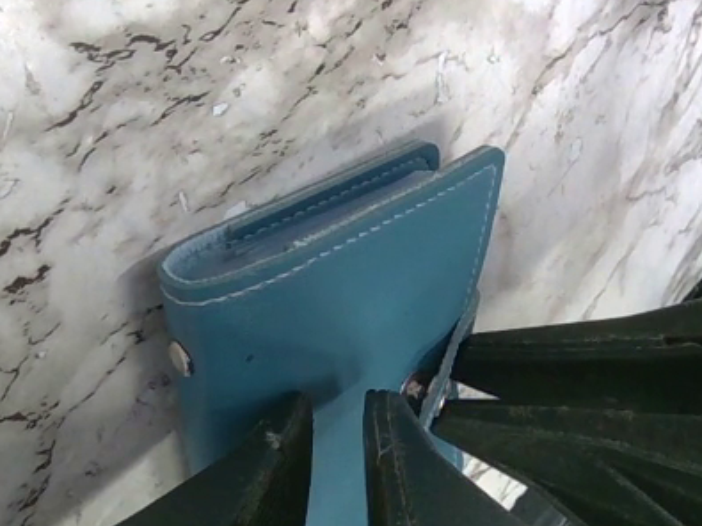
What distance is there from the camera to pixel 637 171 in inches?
10.92

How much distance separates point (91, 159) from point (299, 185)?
0.145 ft

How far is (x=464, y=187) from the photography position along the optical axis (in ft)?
0.503

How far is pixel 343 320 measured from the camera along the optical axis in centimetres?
14.4

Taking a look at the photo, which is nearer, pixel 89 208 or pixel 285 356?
pixel 89 208

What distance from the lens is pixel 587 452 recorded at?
161 millimetres

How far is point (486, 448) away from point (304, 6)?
0.104 m

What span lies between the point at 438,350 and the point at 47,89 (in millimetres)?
104

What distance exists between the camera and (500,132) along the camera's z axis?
19.5 cm

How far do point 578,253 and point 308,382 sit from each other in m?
0.150

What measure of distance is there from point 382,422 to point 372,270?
32 millimetres

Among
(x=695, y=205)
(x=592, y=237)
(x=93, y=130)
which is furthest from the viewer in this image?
(x=695, y=205)

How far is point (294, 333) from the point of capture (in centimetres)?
13.6

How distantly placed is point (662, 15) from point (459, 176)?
0.130 m

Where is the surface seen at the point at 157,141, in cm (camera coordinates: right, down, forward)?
(-2.9, -1.8, 11.9)

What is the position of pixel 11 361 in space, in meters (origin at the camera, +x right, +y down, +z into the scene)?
(-0.050, 0.015, 0.114)

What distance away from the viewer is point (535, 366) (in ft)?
0.589

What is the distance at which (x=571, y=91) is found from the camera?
0.705 ft

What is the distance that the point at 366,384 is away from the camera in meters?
0.160

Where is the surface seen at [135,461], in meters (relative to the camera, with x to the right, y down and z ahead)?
(-0.040, 0.037, 0.142)

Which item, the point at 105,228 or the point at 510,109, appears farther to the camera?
the point at 510,109

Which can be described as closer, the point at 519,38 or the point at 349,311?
the point at 349,311

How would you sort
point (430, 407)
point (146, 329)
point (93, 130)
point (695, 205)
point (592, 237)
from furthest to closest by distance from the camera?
point (695, 205) > point (592, 237) > point (430, 407) > point (146, 329) > point (93, 130)
